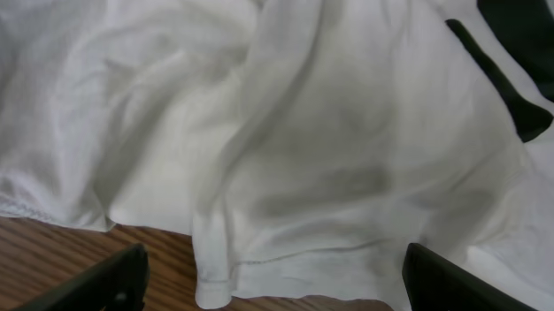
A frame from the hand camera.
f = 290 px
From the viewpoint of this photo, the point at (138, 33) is one hundred ten millimetres away.
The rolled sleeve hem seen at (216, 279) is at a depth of one hundred fifty-six millimetres.
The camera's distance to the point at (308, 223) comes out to one hundred fifty-five millimetres.
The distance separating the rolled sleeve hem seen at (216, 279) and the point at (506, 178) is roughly one hundred seventy-one millimetres.
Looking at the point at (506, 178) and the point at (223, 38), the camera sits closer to the point at (223, 38).
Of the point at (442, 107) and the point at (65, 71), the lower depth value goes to the point at (65, 71).
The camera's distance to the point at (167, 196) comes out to one hundred thirty-nine millimetres.
